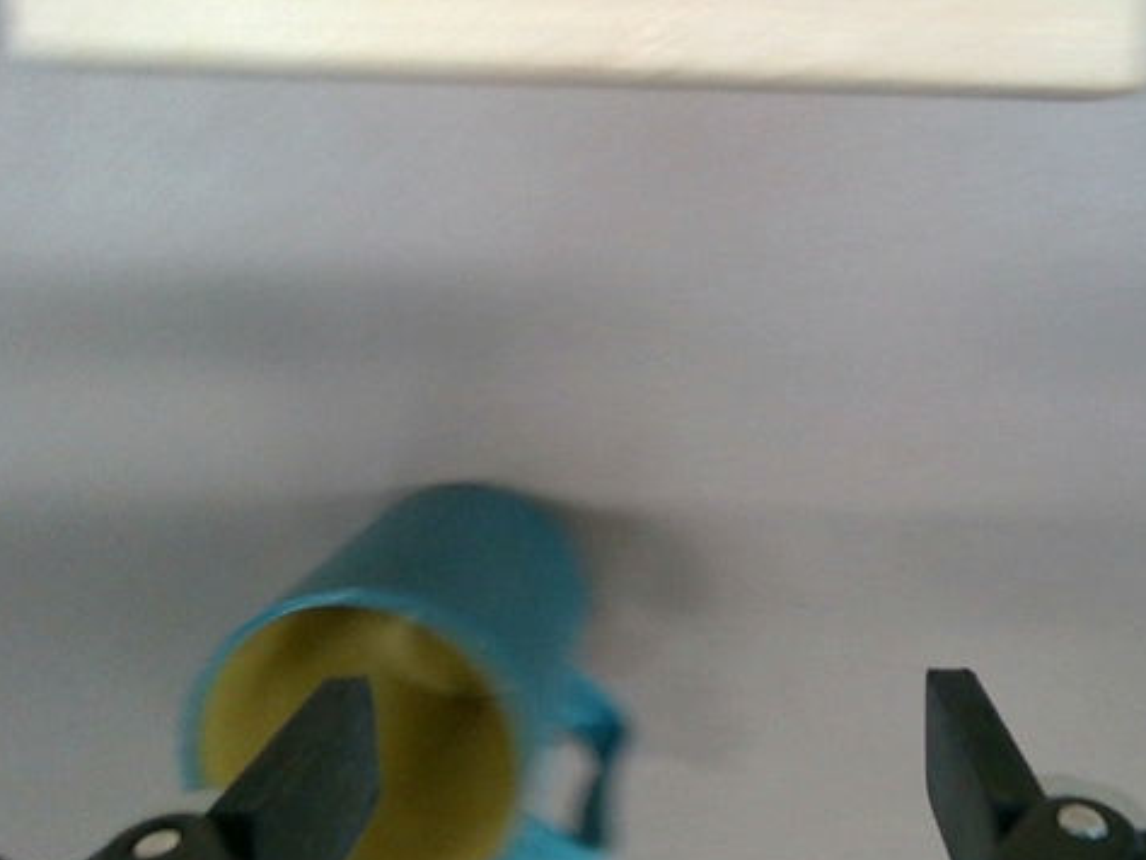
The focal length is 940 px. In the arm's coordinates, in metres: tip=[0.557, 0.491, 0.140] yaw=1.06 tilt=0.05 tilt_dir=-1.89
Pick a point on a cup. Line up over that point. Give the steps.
Cup: pixel (453, 600)
Where the gripper would land: (697, 483)
Gap right in the picture ≈ -0.053 m
Gap up in the picture ≈ -0.006 m
Picture right, in the arm's axes = (cos(yaw), sin(yaw)) = (cos(1.06), sin(1.06)) = (0.489, 0.872)
Picture up, in the arm's axes = (-sin(yaw), cos(yaw)) = (-0.872, 0.489)
Move = gap right × picture right + gap up × picture up = -0.053 × (0.489, 0.872) + (-0.006) × (-0.872, 0.489) = (-0.021, -0.049) m
New position = tip + move = (0.557, 0.491) + (-0.021, -0.049) = (0.536, 0.442) m
Distance to move = √((-0.021)² + (-0.049)²) = 0.053 m
Lined up already (within 0.02 m)? 0.053 ≥ 0.02, so no
